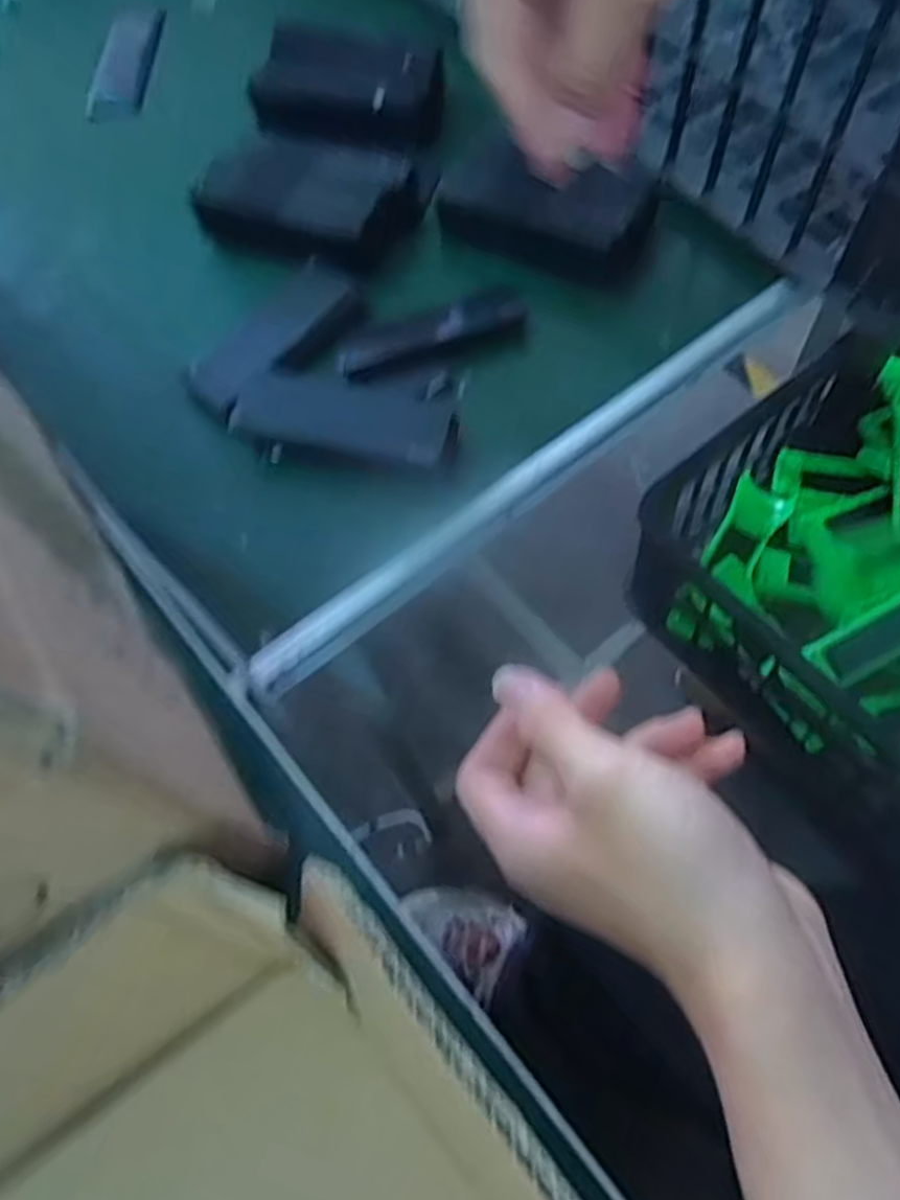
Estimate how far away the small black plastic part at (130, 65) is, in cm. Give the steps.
Edge pixels: (139, 10), (109, 118)
Actual span ≈ 6.6 cm
Apparent span = √((139 − 109)² + (118 − 10)²) = 112 px
Focal length ≈ 810 px
Distance = focal length × actual span ÷ apparent span = 810 × 6.6 ÷ 112 = 47.7 cm
